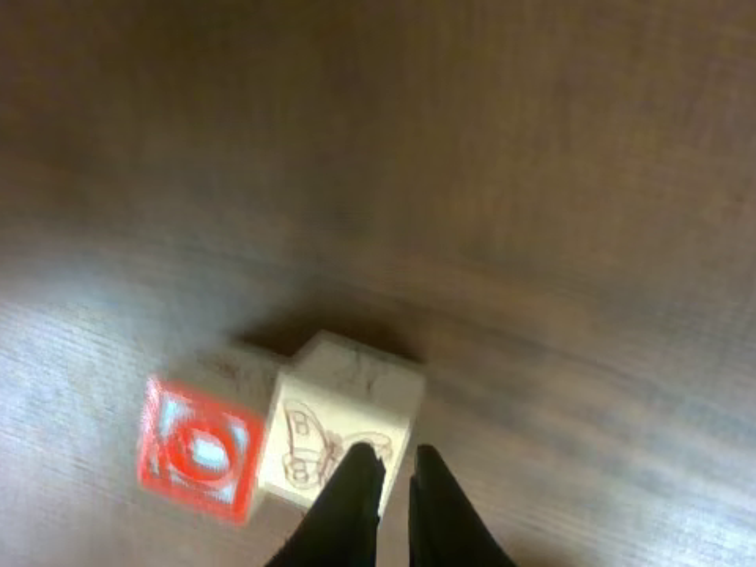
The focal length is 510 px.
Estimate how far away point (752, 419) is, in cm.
12.4
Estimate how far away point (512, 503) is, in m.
0.140
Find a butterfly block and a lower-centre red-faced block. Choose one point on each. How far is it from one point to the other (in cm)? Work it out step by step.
Butterfly block: pixel (348, 396), depth ≈ 11.5 cm
Lower-centre red-faced block: pixel (200, 433), depth ≈ 11.9 cm
Difference across the image ≈ 3.6 cm
Depth difference = 11.9 − 11.5 = 0.4 cm
Straight-line distance = √(difference across the image² + depth difference²) = √(3.6² + 0.4²) = 3.6 cm
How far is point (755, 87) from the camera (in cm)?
11.0
